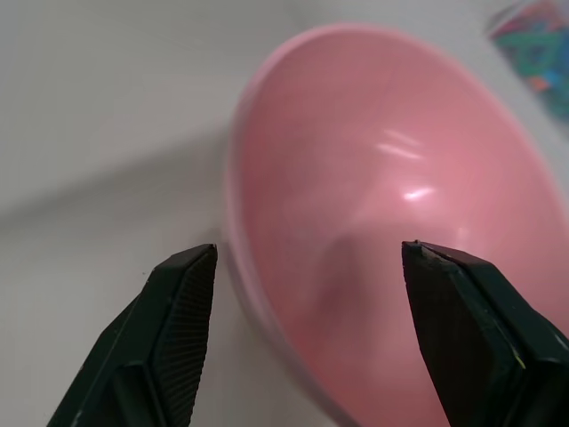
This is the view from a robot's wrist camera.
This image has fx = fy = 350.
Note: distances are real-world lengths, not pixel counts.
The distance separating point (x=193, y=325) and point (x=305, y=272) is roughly 6 cm.
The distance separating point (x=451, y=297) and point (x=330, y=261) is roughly 7 cm.
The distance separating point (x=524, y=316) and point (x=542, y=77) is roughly 32 cm.
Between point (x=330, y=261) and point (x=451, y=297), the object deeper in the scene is point (x=330, y=261).
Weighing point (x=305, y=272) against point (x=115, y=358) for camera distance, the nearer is point (x=115, y=358).
